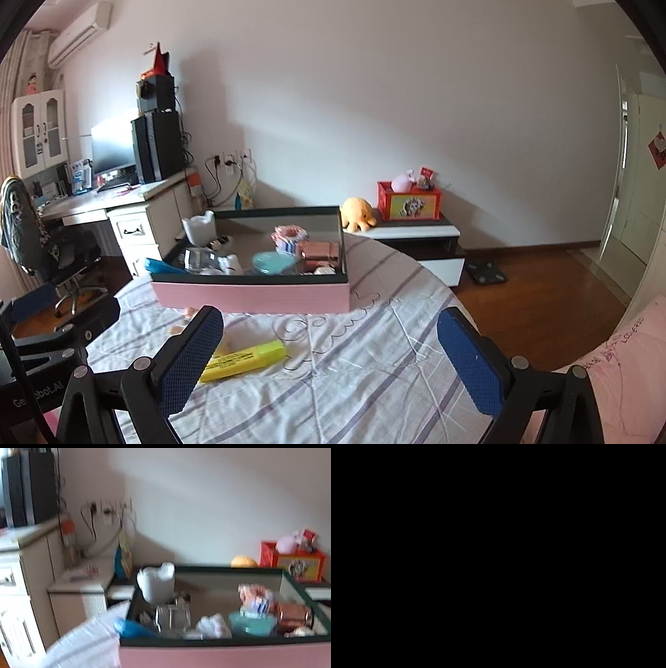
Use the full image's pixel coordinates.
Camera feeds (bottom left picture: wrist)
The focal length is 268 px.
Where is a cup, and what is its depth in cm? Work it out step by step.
Pixel: (155, 582)
Edge pixels: (140, 589), (174, 580)
Apparent size = √((174 - 140)² + (589 - 580)²) = 35 px
True size ≈ 5.2 cm
Distance from the camera = focal length · true size / apparent size = 268 · 5.2 / 35 = 39.8 cm
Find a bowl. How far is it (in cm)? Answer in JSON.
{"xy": [251, 622], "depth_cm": 36.5}
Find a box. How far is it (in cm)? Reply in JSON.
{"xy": [227, 661], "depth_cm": 31.0}
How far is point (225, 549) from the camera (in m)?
1.493
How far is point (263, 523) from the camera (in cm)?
142.6
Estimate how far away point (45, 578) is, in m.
1.144
